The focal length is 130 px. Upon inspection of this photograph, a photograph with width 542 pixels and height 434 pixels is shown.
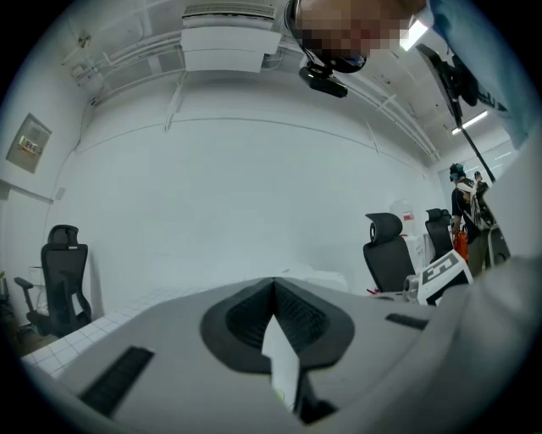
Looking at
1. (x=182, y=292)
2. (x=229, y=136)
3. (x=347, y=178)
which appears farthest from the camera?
(x=347, y=178)

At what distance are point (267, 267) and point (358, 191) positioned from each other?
110.4 centimetres

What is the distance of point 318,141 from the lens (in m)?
1.076

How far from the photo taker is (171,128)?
0.770m

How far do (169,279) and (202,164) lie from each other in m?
0.806

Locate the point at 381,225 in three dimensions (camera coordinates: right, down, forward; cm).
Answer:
(57.1, 5.1, 54.5)

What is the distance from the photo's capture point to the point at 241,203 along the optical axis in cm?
83.2

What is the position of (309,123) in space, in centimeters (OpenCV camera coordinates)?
(37.8, -93.0, 108.8)

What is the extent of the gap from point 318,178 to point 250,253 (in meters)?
0.797

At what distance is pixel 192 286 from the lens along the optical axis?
0.676 meters

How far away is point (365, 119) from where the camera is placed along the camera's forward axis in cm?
139.3

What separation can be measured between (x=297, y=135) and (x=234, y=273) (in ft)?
4.005

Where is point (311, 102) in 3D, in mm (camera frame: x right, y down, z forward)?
(458, -1314, 1161)

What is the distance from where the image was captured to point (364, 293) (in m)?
0.966

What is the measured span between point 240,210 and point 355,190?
42.25 inches

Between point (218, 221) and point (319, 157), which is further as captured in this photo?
point (319, 157)

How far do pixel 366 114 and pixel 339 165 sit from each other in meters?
1.497

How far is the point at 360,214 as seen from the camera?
1071mm

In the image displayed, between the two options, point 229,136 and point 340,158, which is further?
point 340,158

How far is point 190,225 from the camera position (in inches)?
28.87

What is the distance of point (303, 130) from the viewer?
1.052m

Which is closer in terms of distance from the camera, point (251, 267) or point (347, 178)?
point (251, 267)

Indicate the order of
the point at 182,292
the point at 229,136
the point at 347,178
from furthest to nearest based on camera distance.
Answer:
1. the point at 347,178
2. the point at 229,136
3. the point at 182,292
